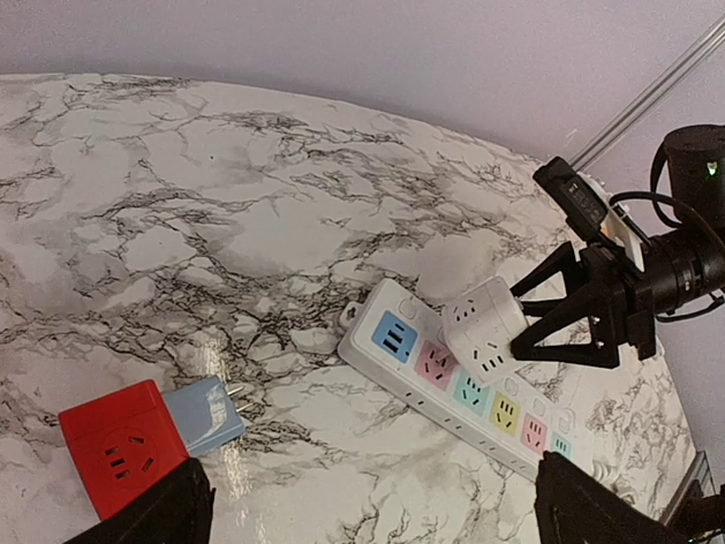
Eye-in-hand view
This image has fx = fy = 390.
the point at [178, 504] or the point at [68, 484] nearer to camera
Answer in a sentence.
I'd say the point at [178, 504].
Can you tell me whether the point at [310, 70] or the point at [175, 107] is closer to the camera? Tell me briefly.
Should be the point at [175, 107].
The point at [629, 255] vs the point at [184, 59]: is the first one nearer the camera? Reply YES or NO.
YES
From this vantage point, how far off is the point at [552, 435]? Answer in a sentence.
It's about 326 mm away.
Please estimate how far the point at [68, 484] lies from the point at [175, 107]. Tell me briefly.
Around 362 mm, point to point.
